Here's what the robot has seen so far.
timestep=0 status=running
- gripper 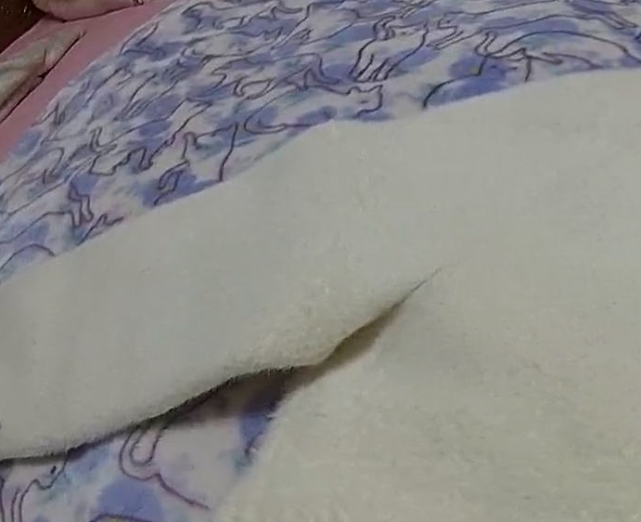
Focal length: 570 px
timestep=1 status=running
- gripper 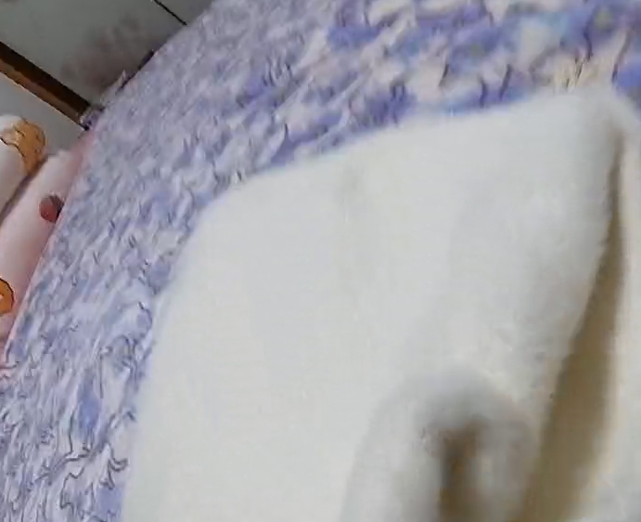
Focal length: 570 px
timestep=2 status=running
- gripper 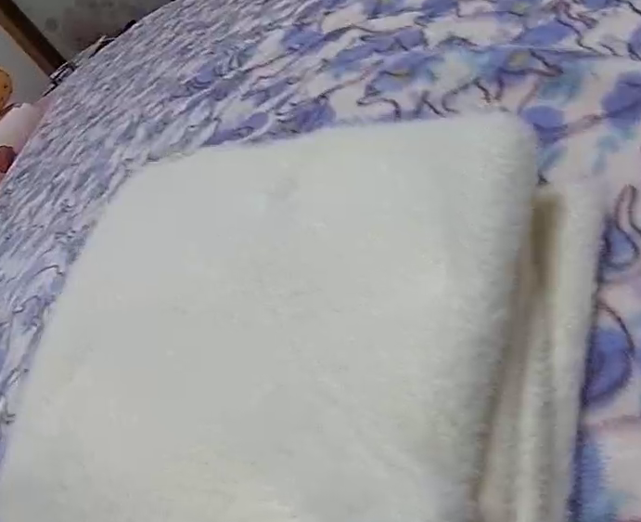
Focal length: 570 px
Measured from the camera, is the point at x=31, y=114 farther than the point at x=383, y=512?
Yes
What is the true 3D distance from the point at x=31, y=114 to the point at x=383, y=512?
~161.1 cm
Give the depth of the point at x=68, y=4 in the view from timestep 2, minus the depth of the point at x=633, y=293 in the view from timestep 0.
191.2 cm
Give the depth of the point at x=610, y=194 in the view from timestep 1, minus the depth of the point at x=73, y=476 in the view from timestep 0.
-9.5 cm
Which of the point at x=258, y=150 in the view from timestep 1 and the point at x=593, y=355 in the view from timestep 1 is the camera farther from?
The point at x=258, y=150 in the view from timestep 1
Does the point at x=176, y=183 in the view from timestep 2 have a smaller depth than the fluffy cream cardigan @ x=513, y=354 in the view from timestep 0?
No
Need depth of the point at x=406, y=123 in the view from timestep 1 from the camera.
~37.6 cm
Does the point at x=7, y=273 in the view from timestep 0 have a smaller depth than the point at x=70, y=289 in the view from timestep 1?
Yes
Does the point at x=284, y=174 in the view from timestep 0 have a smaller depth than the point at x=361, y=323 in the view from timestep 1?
No
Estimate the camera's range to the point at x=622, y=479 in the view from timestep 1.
~13.3 cm
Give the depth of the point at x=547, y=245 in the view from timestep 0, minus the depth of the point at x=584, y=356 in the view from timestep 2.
5.7 cm
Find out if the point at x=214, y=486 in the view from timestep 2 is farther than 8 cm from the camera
Yes
